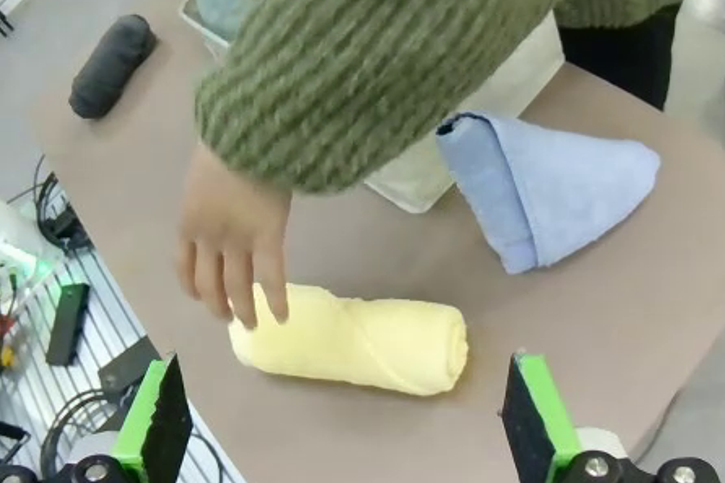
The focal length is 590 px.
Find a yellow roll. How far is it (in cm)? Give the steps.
Pixel: (390, 343)
Opposite edges: (342, 381), (354, 300)
Apparent span = √((354 − 342)² + (381 − 300)²) = 82 px
Physical span ≈ 7.5 cm
Depth = focal length × physical span / apparent span = 590 × 7.5 / 82 = 54.0 cm
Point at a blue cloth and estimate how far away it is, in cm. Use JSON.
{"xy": [547, 189], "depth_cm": 48.3}
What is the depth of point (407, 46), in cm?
31.9
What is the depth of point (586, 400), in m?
0.477
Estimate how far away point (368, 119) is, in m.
0.347
